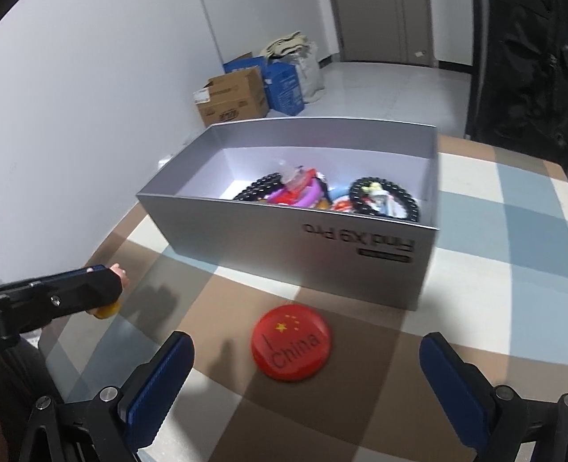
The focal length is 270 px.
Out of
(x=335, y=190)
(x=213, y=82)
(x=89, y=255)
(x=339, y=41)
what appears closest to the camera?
(x=335, y=190)

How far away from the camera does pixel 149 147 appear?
38.68 inches

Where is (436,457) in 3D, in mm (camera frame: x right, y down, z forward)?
(64, 98, 74)

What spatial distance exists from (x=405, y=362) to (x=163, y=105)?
3.900 ft

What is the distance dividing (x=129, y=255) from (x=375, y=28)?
2472 millimetres

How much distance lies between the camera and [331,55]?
2.121 meters

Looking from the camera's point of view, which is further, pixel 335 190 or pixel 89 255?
pixel 89 255

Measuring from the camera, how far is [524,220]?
0.146 metres

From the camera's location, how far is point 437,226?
0.291 feet

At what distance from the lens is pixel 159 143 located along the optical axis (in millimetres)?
1016

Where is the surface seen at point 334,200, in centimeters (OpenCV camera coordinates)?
(3.8, -2.3, 20.4)

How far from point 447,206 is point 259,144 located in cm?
15.4

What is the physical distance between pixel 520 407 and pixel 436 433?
0.059 m

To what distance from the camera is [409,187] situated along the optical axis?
182mm

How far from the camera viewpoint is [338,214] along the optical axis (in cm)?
10.4

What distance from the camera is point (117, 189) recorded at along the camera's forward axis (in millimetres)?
905

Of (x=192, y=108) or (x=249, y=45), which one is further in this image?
(x=249, y=45)

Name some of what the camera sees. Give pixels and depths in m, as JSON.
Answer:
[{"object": "box", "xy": [302, 244], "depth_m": 0.128}, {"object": "red round China badge", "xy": [291, 349], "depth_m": 0.127}]
